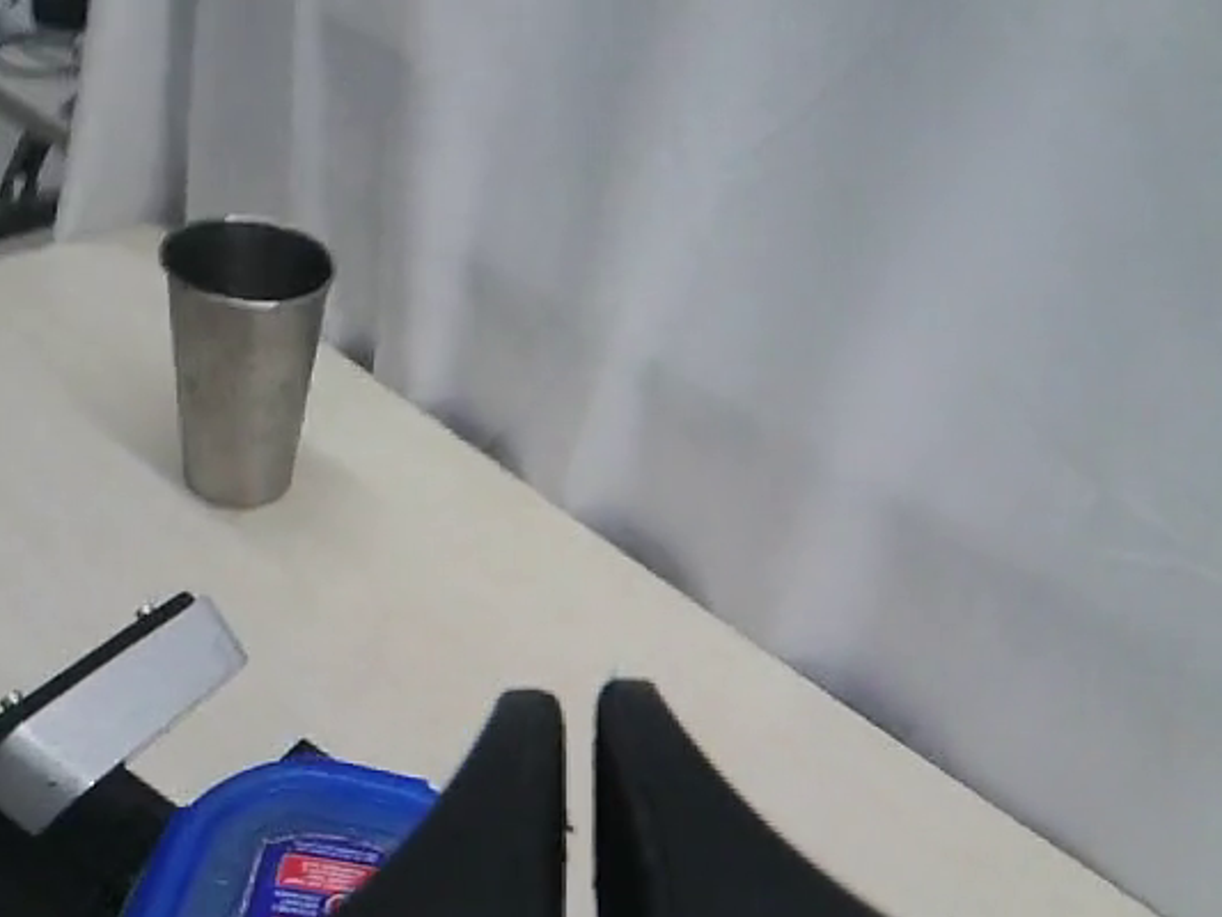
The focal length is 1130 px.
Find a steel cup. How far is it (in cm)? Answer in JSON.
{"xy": [244, 354], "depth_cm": 62.6}
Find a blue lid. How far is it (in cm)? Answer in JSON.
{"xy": [273, 881], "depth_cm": 29.7}
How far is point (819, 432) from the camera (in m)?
0.623
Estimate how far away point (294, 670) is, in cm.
59.9
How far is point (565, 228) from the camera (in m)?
0.690
